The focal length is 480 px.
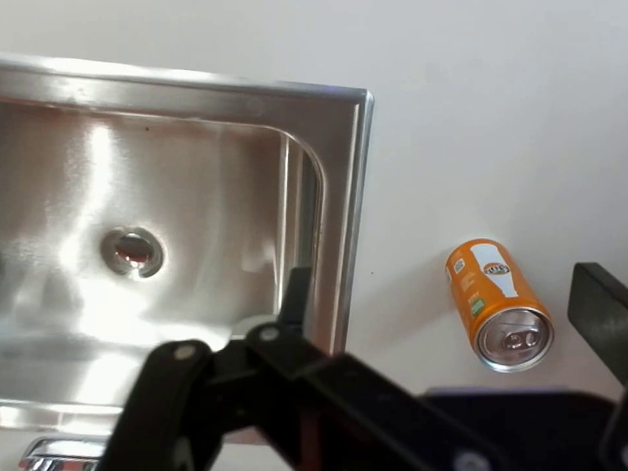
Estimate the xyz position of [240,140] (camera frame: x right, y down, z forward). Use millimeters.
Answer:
(-65, -86, 435)

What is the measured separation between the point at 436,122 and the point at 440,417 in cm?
31.2

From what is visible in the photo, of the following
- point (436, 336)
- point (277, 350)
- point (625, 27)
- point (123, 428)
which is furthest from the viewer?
point (436, 336)

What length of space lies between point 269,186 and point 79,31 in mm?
189

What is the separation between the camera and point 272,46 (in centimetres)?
34.5

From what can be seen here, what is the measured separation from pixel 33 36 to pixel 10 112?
0.12 m

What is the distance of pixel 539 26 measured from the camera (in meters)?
0.32

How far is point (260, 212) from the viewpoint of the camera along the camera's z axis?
18.59 inches

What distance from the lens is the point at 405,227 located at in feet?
1.30

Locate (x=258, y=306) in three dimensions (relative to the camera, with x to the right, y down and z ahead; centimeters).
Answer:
(-6.0, 7.8, 53.4)

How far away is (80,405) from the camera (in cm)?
51.4

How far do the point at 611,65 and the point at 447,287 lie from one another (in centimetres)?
21.4

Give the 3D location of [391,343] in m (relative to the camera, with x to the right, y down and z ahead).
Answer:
(0.073, 0.102, 0.447)

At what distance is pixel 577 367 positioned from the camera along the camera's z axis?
1.456 ft

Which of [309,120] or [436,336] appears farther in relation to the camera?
[436,336]

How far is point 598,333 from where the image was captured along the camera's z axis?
0.449 feet

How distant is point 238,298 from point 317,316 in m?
0.13

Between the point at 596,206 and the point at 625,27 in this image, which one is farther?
the point at 596,206

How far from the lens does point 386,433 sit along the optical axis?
75mm

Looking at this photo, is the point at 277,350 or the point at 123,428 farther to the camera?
the point at 277,350

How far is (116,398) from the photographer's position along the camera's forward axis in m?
0.52

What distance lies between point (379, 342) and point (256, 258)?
0.502 ft

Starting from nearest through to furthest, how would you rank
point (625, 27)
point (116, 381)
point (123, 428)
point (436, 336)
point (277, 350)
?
1. point (123, 428)
2. point (277, 350)
3. point (625, 27)
4. point (436, 336)
5. point (116, 381)
